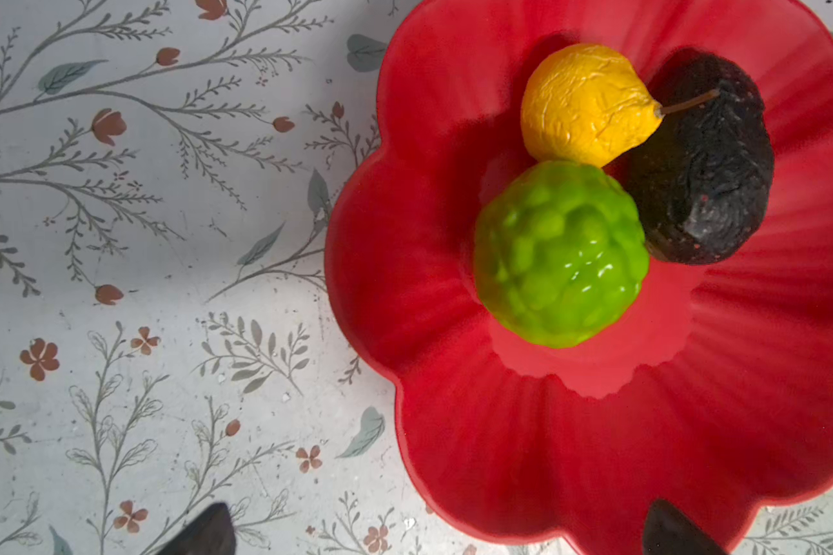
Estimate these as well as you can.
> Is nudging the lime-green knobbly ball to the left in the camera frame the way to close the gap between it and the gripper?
yes
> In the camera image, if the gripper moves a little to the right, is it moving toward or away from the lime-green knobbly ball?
toward
